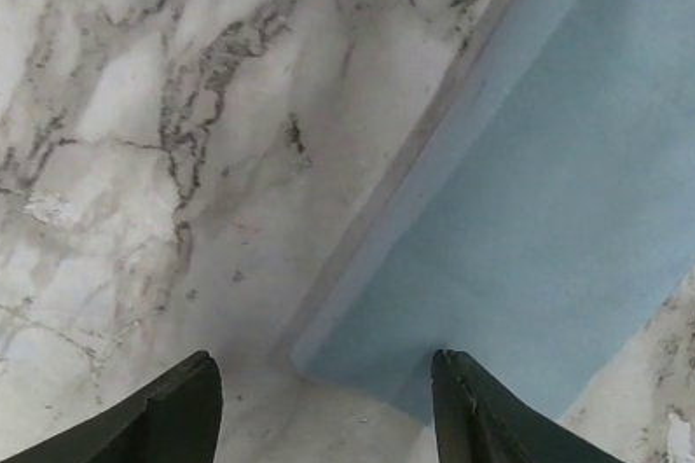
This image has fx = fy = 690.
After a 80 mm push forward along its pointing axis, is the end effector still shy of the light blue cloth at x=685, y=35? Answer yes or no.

no

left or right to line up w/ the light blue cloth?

right

